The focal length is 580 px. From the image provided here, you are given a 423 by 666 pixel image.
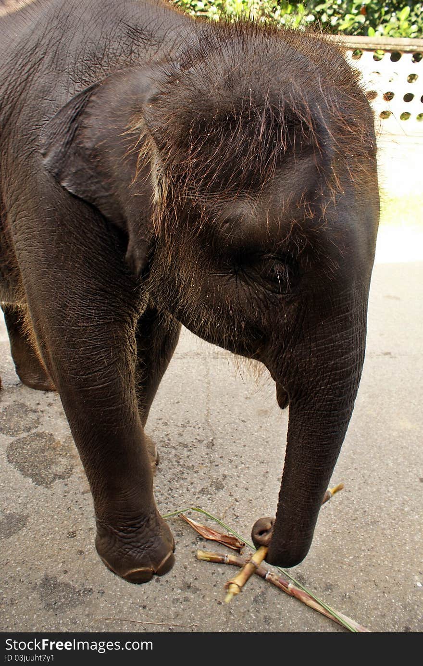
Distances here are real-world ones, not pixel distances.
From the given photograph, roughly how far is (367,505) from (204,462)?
2.42 feet

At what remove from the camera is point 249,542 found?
7.31 feet

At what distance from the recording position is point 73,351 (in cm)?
151

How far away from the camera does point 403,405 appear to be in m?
3.32

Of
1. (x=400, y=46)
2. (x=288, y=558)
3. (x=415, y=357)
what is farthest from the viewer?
(x=400, y=46)

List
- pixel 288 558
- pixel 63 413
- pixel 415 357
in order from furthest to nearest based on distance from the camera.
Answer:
1. pixel 415 357
2. pixel 63 413
3. pixel 288 558

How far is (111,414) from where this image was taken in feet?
5.19

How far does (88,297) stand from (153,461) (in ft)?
4.24

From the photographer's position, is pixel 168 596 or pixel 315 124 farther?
pixel 168 596

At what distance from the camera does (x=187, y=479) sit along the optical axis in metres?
2.56

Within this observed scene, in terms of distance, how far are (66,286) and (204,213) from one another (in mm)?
407

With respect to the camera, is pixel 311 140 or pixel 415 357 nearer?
pixel 311 140

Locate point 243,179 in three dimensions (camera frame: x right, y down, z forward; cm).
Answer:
(7, -33, 126)

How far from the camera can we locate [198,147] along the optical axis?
1.29 m

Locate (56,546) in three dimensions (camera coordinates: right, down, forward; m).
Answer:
(-0.58, 0.80, 2.18)

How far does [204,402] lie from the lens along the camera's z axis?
318cm

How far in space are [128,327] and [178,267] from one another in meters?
0.25

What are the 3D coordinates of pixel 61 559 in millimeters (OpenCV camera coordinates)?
(-545, 823, 2113)

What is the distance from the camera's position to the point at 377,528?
235 centimetres

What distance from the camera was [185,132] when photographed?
1298 mm

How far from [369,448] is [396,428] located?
11.3 inches

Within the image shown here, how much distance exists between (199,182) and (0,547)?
160 cm
